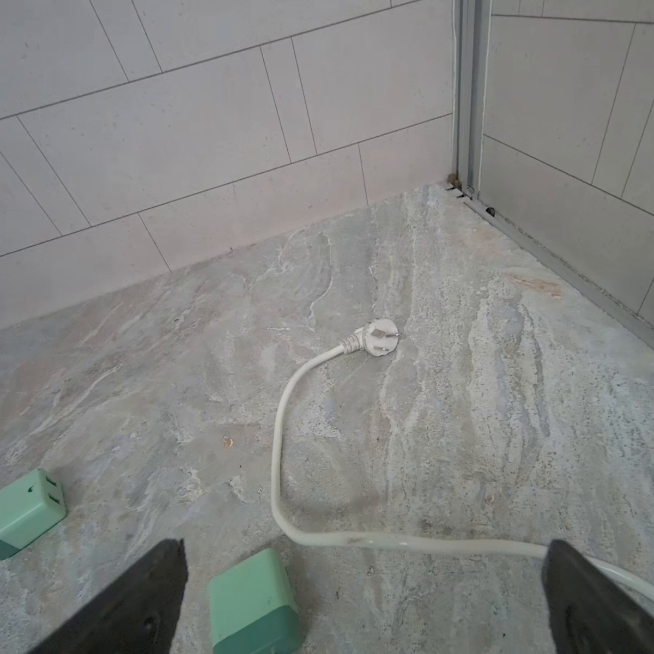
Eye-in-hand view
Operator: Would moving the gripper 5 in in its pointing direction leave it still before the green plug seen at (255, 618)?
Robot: no
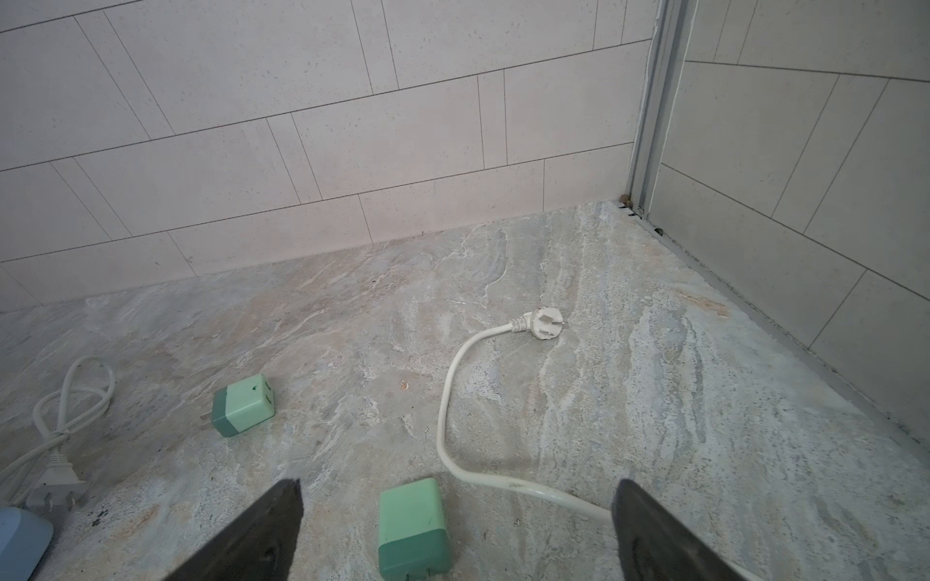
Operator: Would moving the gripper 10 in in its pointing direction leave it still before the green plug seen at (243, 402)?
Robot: no
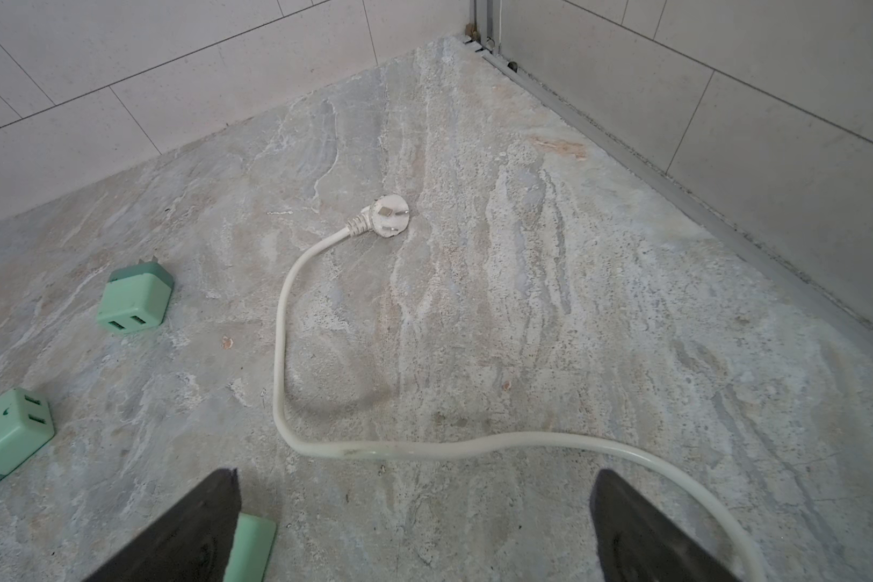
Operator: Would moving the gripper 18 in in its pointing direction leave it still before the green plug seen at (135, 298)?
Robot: no
